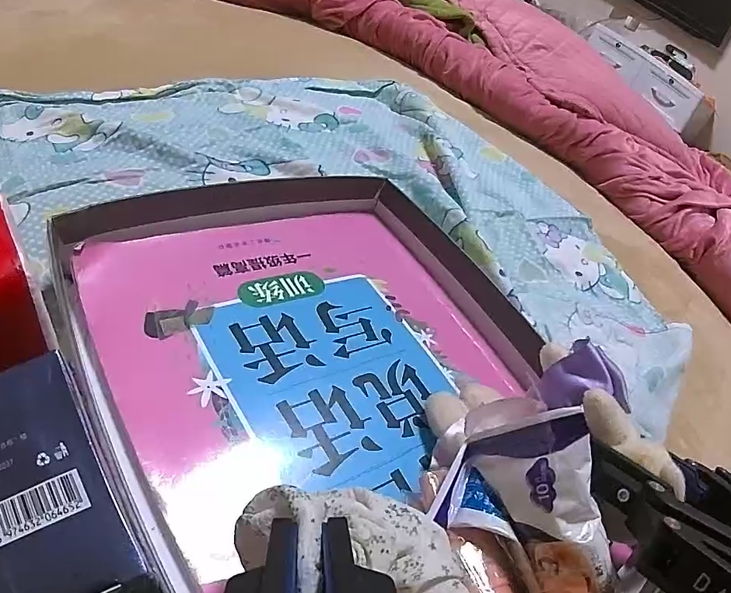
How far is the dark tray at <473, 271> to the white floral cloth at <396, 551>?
7.9 inches

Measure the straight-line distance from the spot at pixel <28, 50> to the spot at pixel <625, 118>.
36.7 inches

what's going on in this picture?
a robot gripper is over a bed where a pink and blue chinese book lies in an open box, with a plush toy, a snack-like packet and other boxes around it and a pink blanket behind.

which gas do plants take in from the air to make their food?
carbon dioxide

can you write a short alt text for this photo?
a gripper reaches over a shallow box holding a pink book with chinese writing, next to some small items on a bed.

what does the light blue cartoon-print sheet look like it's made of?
soft fabric

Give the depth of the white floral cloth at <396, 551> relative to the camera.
5.0 inches

